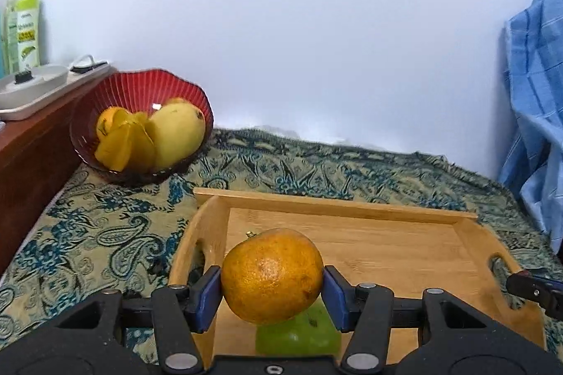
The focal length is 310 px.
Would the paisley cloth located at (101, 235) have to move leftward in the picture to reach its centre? no
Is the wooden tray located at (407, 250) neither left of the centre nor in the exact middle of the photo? yes
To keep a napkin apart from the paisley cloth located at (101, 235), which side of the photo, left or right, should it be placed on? right
